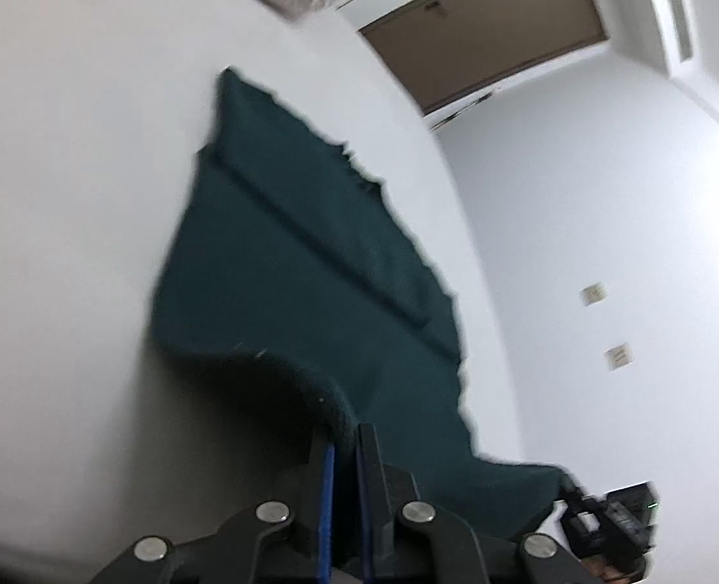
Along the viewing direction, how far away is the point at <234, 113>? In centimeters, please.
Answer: That's 34.1 centimeters.
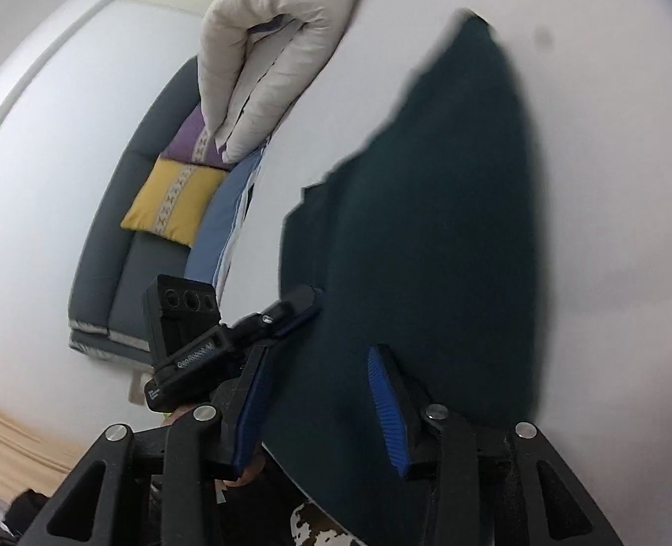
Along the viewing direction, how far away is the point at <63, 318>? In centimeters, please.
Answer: That's 105.7 centimeters.
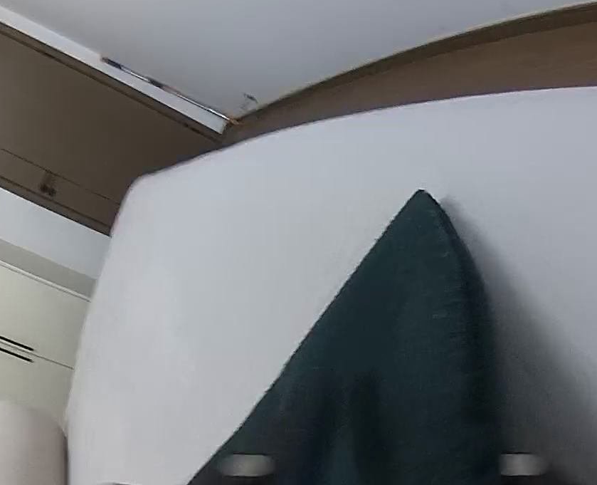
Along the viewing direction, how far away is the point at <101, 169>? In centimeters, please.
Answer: That's 252.1 centimeters.
